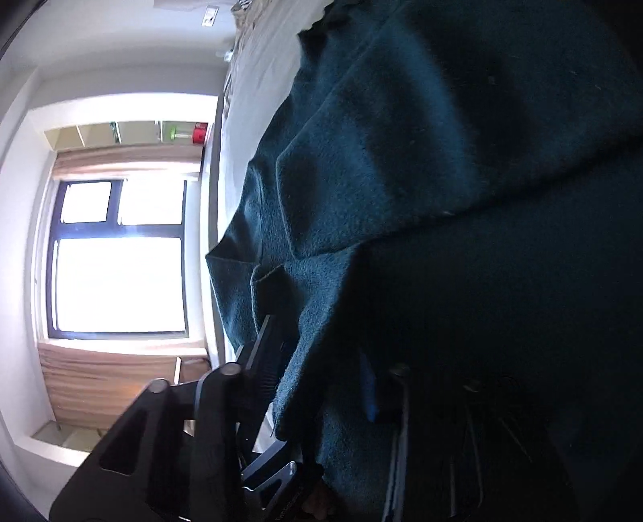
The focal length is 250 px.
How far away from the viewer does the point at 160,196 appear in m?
2.198

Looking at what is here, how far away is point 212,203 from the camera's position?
1.393 meters

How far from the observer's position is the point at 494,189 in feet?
0.235

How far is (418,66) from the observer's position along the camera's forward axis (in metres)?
0.089

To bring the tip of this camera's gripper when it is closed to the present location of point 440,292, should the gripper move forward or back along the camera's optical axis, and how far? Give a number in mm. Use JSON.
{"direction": "back", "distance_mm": 36}

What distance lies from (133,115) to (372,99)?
2450 millimetres

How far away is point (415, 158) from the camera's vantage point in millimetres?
102

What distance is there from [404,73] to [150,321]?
2502 millimetres

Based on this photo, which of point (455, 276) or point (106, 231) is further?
point (106, 231)

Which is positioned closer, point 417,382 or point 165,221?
point 417,382

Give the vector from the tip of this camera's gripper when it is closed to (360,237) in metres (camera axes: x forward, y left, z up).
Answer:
(0.001, -0.024, 0.047)

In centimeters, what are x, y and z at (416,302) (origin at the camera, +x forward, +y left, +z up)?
(10.2, -4.5, -1.9)

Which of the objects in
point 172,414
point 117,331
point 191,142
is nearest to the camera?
point 172,414

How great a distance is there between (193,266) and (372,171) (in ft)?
7.658

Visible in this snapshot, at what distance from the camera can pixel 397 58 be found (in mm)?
99

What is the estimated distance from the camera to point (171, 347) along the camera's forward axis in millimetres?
1709

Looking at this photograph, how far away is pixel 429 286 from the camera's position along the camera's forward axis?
0.097 meters

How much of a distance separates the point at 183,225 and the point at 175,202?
28.9 cm

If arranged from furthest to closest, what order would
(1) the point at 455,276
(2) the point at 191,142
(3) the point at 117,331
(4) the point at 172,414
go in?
1. (2) the point at 191,142
2. (3) the point at 117,331
3. (1) the point at 455,276
4. (4) the point at 172,414

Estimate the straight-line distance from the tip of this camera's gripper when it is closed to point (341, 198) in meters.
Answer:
0.077

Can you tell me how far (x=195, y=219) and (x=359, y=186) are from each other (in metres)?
2.462

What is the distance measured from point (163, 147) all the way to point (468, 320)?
278.2cm

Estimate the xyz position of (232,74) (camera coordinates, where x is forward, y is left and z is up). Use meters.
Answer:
(0.760, 0.327, 0.745)

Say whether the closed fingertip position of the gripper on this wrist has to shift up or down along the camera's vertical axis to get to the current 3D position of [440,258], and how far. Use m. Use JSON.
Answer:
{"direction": "up", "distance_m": 0.036}

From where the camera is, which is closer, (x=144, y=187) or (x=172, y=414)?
(x=172, y=414)

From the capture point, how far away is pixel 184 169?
2.199 meters

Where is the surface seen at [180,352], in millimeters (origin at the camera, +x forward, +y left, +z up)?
(1681, 1070, -754)
